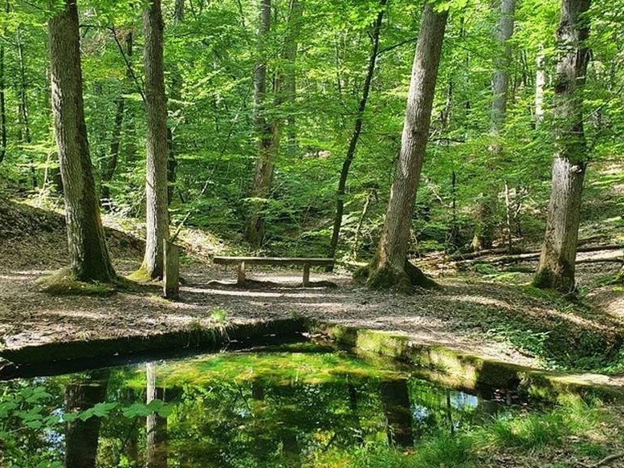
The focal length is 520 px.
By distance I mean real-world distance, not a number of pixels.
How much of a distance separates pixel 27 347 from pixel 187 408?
197 centimetres

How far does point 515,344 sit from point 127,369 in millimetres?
4785

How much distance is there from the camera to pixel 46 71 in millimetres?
16308

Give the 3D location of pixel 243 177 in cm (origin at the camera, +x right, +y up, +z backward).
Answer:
(-219, 183, -1684)

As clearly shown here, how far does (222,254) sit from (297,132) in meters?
5.86

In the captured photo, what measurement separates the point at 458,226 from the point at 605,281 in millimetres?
6572

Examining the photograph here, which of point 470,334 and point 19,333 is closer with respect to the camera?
point 19,333

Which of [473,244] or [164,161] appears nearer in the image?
[164,161]

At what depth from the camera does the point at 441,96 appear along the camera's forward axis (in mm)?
16592

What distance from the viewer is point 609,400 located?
4.54 meters

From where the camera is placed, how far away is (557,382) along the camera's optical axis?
194 inches

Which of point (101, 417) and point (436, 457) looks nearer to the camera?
point (436, 457)

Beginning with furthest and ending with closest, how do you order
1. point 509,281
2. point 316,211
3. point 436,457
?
point 316,211
point 509,281
point 436,457

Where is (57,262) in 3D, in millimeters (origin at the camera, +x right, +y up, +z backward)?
(-5422, -617, -11246)

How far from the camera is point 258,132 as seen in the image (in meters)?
14.5

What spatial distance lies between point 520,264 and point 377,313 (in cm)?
736

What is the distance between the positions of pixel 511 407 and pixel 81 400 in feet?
13.6

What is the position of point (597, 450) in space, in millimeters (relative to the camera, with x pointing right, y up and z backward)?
(1944, -1475, -3500)

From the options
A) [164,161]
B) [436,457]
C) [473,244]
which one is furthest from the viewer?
[473,244]

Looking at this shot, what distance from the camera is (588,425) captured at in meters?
3.96

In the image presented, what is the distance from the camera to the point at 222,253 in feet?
50.7

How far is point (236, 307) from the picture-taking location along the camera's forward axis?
28.0 ft

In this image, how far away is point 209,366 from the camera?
251 inches
